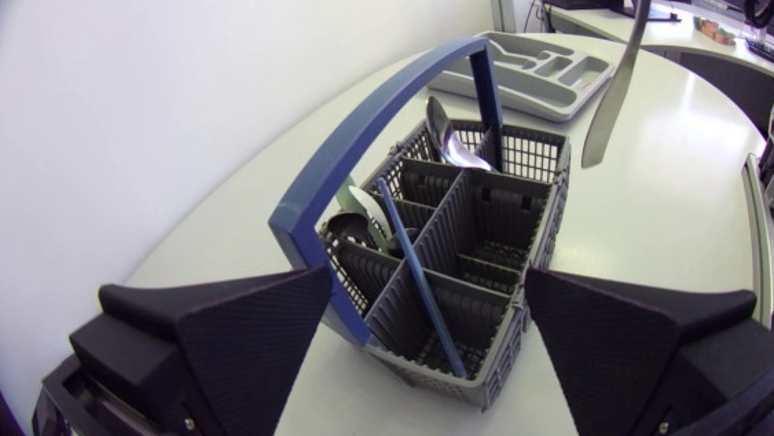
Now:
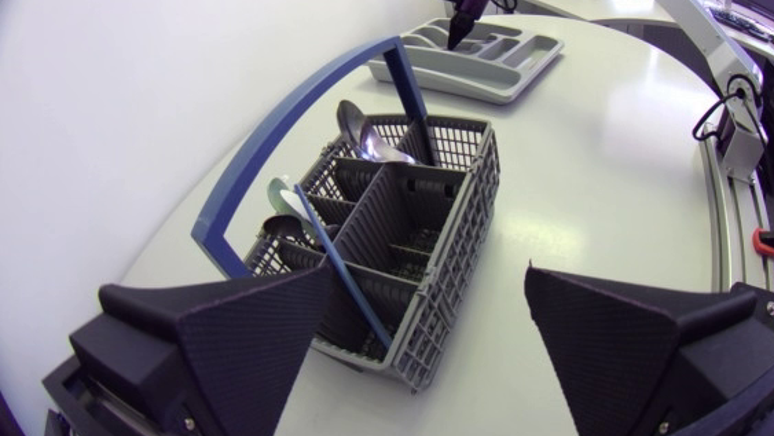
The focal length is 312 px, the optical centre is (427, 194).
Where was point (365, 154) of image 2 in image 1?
[448, 157]
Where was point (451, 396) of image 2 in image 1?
[508, 414]
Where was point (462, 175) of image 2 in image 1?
[546, 187]
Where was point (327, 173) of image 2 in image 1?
[394, 174]
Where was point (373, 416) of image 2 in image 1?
[422, 432]
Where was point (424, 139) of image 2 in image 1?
[496, 149]
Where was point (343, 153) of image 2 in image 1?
[411, 154]
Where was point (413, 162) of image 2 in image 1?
[492, 171]
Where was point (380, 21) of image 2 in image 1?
[427, 31]
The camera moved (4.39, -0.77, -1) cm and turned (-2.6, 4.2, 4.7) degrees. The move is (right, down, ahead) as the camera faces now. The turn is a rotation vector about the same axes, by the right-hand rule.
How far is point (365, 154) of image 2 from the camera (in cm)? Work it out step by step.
In image 1: (448, 157)
Lens distortion: small
With the camera's turn undone = (448, 157) rotated by (2.6, -4.2, -4.7) degrees = (421, 142)
Shift in x = 421 − 365 = 56 px
Pixels from centre = 421 − 427 = -6 px
Depth = (focal length × move right − pixels from centre × move ahead) / shift = (312 × 4.39 − (-6) × (-1)) / 56 = (1369.68 − 6) / 56 = 1363.68 / 56 = 24.4 cm
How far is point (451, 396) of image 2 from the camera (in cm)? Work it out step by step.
In image 1: (508, 414)
Lens distortion: too large to triangulate
Depth ≈ 22.3 cm
